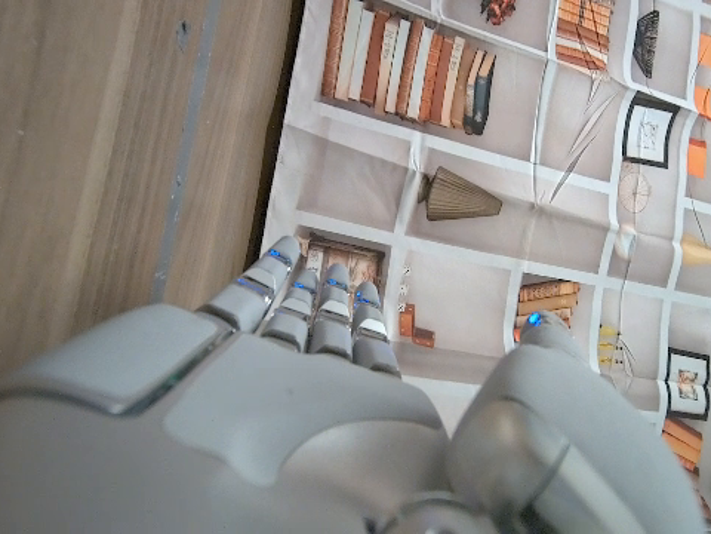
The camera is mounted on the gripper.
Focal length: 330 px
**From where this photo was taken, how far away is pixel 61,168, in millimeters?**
The estimated depth of pixel 61,168 from the camera is 152 millimeters.

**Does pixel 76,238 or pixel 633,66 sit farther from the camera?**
From the camera's viewpoint, the farther of pixel 76,238 and pixel 633,66 is pixel 633,66.

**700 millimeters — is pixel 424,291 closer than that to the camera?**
Yes

